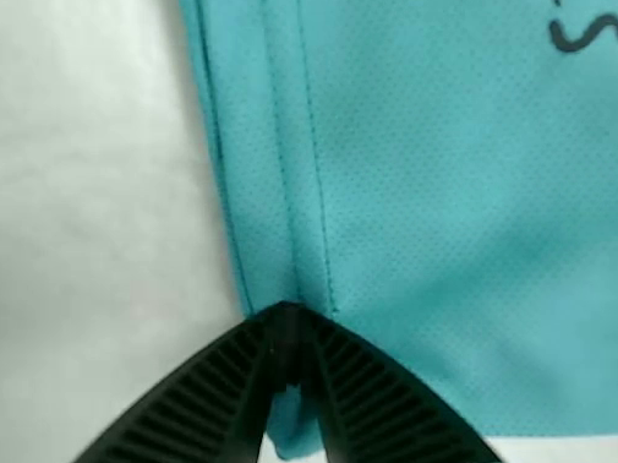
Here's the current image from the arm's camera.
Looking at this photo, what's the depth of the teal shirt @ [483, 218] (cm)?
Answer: Roughly 11.6 cm from the viewpoint.
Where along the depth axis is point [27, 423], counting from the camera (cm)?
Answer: Depth: 13.6 cm.
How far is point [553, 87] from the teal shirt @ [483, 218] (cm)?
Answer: Somewhere around 3.0 cm.
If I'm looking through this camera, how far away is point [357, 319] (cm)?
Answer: 12.3 cm from the camera.
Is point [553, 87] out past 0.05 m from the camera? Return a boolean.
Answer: true
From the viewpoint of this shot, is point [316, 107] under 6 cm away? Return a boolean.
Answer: false
